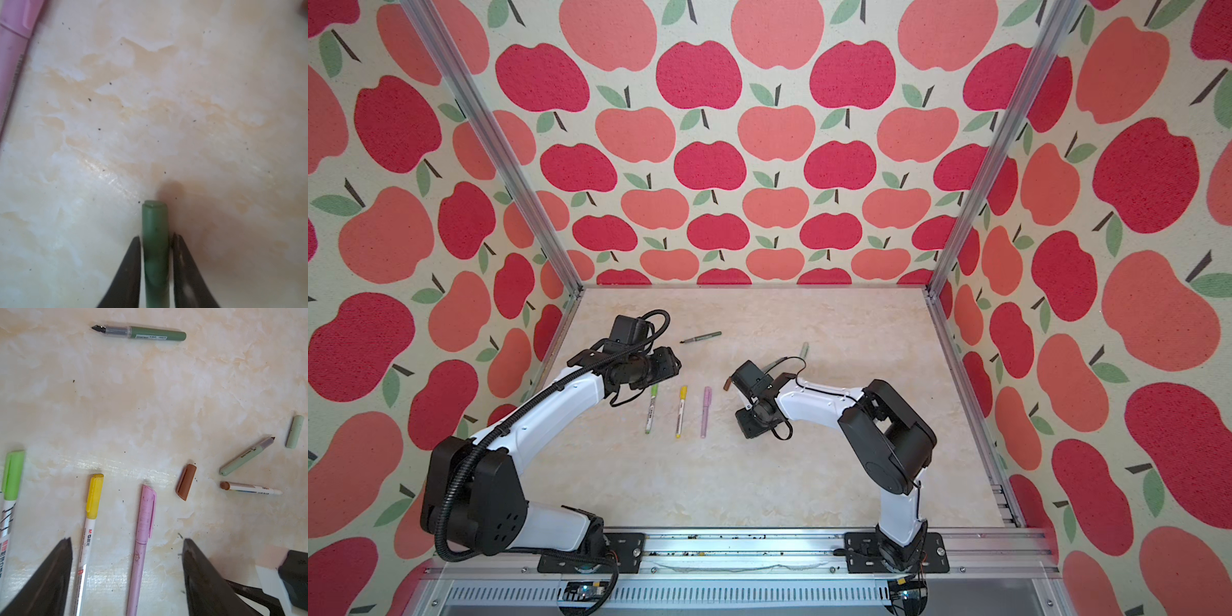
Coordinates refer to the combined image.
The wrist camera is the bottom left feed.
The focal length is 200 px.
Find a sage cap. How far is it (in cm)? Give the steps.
Position in the image: (294, 431)
Opposite edges: (290, 448), (299, 415)
Size in the image = sqrt((299 - 290)**2 + (448 - 415)**2) = 34 px
True size ~ 5.7 cm
Depth = focal length * true size / size in the image = 200 * 5.7 / 34 = 33.5 cm
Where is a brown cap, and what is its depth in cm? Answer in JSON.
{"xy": [186, 482], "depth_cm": 24.8}
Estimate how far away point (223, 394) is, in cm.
28.9
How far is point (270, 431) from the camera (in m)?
0.323
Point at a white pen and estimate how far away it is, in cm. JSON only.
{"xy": [250, 487], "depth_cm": 28.7}
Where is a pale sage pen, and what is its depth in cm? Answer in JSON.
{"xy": [244, 457], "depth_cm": 28.7}
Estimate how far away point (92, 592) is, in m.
0.209
